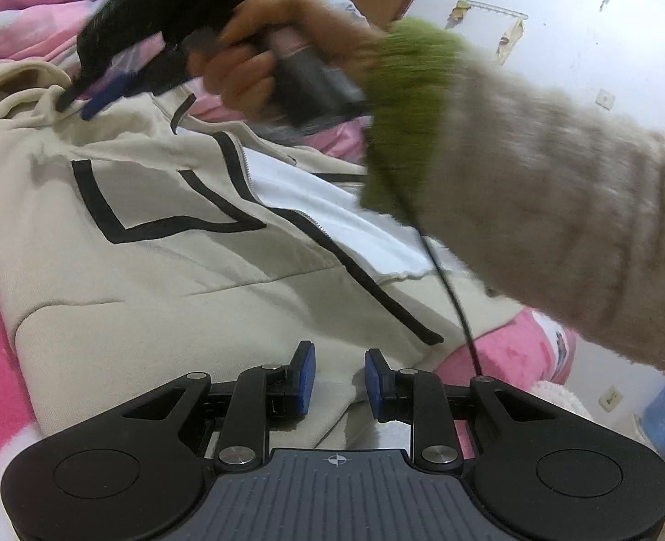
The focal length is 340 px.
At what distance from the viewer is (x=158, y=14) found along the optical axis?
13.9cm

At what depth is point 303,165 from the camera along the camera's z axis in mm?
492

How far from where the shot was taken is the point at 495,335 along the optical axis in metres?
0.305

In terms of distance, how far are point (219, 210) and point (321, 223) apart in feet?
0.373

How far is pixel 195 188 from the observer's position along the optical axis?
25.7 centimetres

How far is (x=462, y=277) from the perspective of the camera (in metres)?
0.390

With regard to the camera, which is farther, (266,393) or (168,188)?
(168,188)

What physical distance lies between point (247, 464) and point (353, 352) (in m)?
0.106

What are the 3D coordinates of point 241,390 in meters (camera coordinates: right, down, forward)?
(-0.025, 0.033, 0.089)

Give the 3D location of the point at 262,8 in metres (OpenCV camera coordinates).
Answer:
(-0.037, -0.135, 0.138)

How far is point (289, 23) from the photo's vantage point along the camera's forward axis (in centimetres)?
14.4

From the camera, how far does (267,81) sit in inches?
6.01

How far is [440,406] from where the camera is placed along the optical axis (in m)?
0.081

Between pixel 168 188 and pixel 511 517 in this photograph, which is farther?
pixel 168 188

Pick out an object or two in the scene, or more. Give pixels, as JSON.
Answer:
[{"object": "fuzzy sleeve", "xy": [543, 193]}, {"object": "beige zip jacket", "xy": [154, 285]}, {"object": "black cable", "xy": [451, 292]}]

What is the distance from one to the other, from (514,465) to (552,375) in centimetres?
51.0

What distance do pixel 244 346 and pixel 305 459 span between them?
79 millimetres

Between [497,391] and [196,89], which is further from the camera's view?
[196,89]
